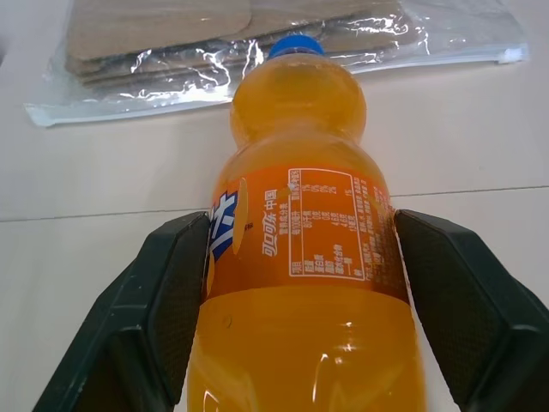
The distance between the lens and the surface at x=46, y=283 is 13.7cm.
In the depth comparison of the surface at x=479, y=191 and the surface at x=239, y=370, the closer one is the surface at x=239, y=370.
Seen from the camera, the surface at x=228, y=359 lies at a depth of 7.4cm.
